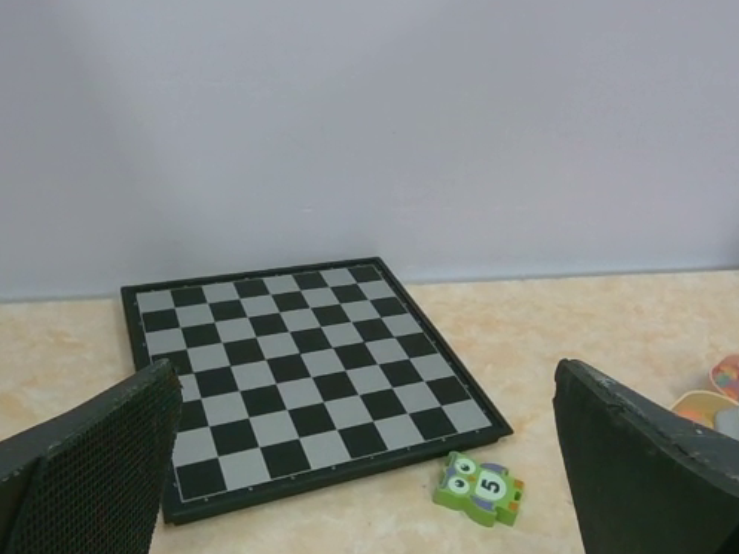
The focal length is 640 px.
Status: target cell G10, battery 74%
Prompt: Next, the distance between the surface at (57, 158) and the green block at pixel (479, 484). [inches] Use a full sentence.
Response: The green block at pixel (479, 484) lies at a distance from the surface at (57, 158) of about 20.7 in.

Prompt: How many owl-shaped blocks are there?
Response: One

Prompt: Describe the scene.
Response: A black-framed checkered board lies on a pale, marbled tabletop in front of a plain light wall. A small green owl-shaped block sits near its front edge, and a few colourful items are partly visible at the right. Two dark gripper fingers reach in from the lower corners.

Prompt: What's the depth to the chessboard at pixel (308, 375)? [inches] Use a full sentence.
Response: The chessboard at pixel (308, 375) has a depth from the camera of 24.8 in.

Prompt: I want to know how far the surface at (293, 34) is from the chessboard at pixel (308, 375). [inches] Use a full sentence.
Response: In the real scene, the surface at (293, 34) and the chessboard at pixel (308, 375) are separated by 13.4 in, point to point.

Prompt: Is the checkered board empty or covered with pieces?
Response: Empty, no pieces on it

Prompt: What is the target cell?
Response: The target cell is G10

